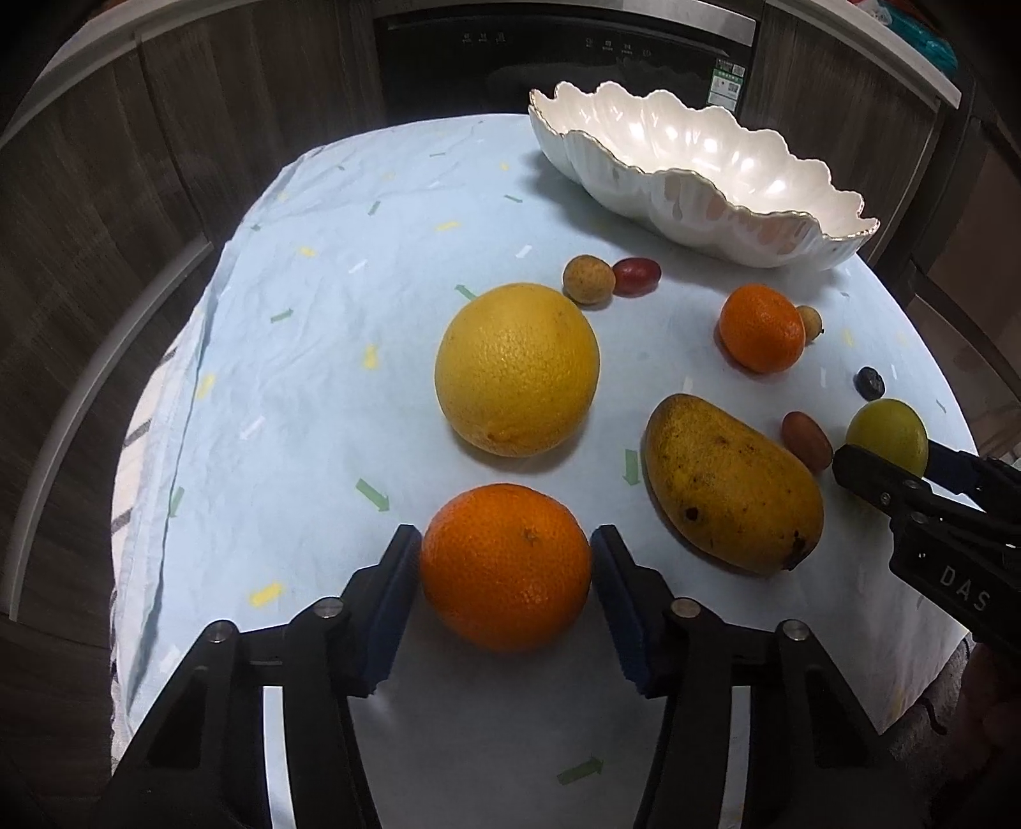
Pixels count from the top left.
[request] Along the viewing direction, how far away is the mango at pixel [732, 490]?
[reply] 10.3 cm
[request] Give your best guess for how wide the lemon at pixel [519, 355] is.
[reply] 4.9 cm
[request] Estimate the camera's range to the white scalloped bowl at pixel [725, 174].
[reply] 27.5 cm
